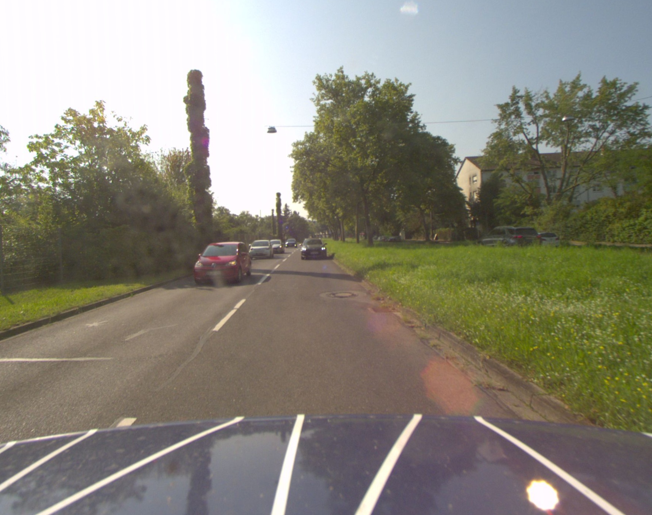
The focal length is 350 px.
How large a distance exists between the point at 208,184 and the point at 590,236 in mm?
33430

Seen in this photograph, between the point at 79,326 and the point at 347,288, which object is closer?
the point at 79,326

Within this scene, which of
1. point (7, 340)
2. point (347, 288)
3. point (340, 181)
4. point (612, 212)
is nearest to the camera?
point (7, 340)

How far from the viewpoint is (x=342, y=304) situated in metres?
8.98

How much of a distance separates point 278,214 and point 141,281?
6000 centimetres

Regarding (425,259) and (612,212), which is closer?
(425,259)

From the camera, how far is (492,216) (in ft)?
201

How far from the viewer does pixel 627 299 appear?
20.7ft

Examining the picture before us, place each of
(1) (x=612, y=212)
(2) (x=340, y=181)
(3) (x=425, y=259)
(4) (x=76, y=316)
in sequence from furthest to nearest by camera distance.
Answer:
(1) (x=612, y=212) > (2) (x=340, y=181) > (3) (x=425, y=259) > (4) (x=76, y=316)

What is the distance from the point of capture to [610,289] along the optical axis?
7115 mm

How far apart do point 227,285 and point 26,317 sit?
238 inches

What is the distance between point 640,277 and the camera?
769 centimetres

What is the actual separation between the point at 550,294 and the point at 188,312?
7.58 meters

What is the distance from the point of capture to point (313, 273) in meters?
16.6

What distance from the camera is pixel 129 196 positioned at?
52.5ft

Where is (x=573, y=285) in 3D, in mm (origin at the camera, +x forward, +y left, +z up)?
(6750, -4494, -499)

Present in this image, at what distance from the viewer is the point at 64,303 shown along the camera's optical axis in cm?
866

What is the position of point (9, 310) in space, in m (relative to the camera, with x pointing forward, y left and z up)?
(8.09, 7.89, -1.30)

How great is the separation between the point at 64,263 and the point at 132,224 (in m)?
3.19

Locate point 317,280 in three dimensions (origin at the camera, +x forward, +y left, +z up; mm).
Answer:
(13648, 404, -899)

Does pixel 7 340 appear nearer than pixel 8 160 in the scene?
Yes

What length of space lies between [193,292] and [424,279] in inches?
277

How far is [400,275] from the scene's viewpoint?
10.5 m
